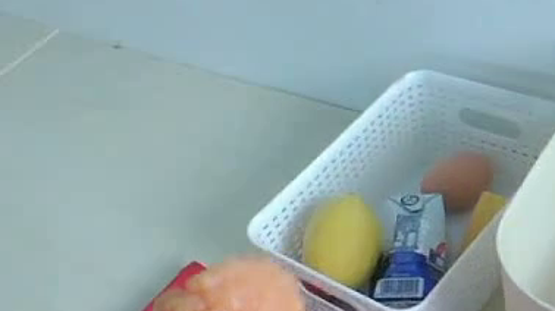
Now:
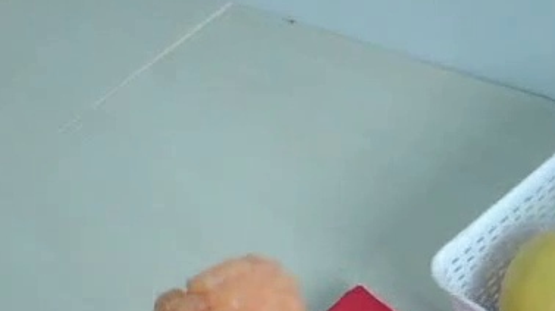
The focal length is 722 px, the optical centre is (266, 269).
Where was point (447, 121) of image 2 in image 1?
[256, 126]
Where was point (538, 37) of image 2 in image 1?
[320, 54]
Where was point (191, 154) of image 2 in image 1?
[30, 167]
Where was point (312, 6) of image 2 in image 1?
[132, 33]
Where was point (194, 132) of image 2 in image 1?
[31, 148]
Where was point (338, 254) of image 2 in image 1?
[174, 240]
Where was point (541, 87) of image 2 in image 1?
[328, 95]
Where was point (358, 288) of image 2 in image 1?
[193, 263]
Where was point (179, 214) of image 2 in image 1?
[24, 221]
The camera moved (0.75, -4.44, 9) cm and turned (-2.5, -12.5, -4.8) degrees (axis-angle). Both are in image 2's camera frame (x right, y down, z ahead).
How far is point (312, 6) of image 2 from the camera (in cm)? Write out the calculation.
Match in image 1: (132, 33)
Lens distortion: small
Without the rotation = (132, 33) rotated by (2.5, 12.5, 4.8) degrees = (312, -3)
Shift in y = -3 - 6 = -9 px, too small to triangulate
Estimated depth ≈ 78.7 cm
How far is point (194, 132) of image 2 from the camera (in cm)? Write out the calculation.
Match in image 1: (31, 148)
Lens distortion: small
Without the rotation = (31, 148) rotated by (2.5, 12.5, 4.8) degrees = (206, 109)
Shift in y = 109 - 132 = -23 px
Pixels from centre = 109 - 269 = -160 px
Depth = (focal length · move down - pixels from centre · move ahead) / shift = (722 · (-4.44) - (-160) · 9) / (-23) = (-3205.68 - (-1440)) / (-23) = -1765.68 / (-23) = 76.8 cm
